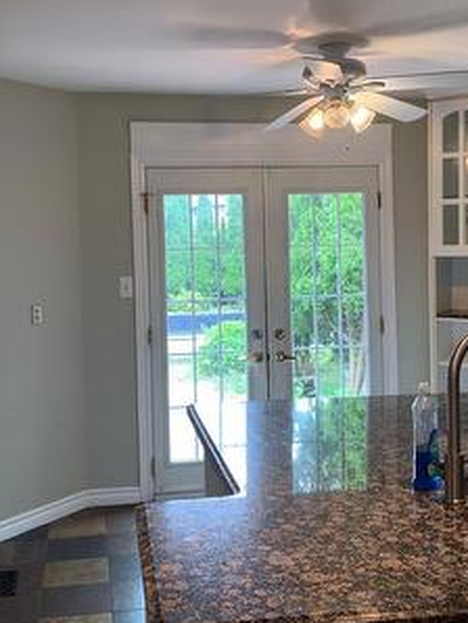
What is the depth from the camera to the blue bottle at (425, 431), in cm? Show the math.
Opposite edges: (426, 383), (427, 493)
Actual span across the view ≈ 26.8 cm
Span in pixels = sqrt((427 - 426)^2 + (493 - 383)^2) = 110 px
Focal length ≈ 800 px
Distance = focal length * actual span / span in pixels = 800 * 26.8 / 110 = 194.9 cm
